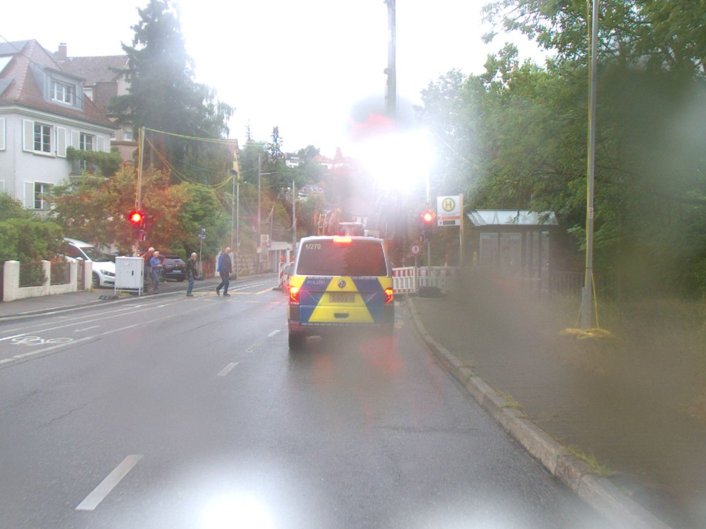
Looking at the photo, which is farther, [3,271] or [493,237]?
[493,237]

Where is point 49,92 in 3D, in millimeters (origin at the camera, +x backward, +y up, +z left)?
(-42885, 8895, 16421)

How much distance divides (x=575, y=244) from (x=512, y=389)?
22.2 m

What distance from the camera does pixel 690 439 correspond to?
6.35m

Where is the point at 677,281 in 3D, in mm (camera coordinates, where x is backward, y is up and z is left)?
(-22233, -453, -8738)

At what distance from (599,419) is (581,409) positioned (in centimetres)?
39

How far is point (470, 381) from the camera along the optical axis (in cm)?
1013

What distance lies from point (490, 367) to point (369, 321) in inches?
133

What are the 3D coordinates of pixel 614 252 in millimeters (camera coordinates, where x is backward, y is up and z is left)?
(-29740, 427, -9449)

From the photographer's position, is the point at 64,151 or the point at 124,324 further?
the point at 64,151

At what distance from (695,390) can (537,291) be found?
1535 centimetres

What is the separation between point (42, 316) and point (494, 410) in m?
13.9

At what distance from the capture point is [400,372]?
1148 cm

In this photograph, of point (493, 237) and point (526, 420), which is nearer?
point (526, 420)

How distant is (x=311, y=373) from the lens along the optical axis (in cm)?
1092

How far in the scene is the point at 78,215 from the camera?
35.6m

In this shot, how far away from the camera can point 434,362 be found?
1244 cm

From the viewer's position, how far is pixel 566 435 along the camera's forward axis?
6602mm

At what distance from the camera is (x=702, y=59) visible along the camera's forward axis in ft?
24.7

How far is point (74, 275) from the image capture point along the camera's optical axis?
94.0 ft

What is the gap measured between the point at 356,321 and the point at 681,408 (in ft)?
21.8

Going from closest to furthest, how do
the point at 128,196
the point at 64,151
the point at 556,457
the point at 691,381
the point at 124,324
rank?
the point at 556,457, the point at 691,381, the point at 124,324, the point at 128,196, the point at 64,151

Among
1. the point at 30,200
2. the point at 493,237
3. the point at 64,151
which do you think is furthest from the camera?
the point at 64,151
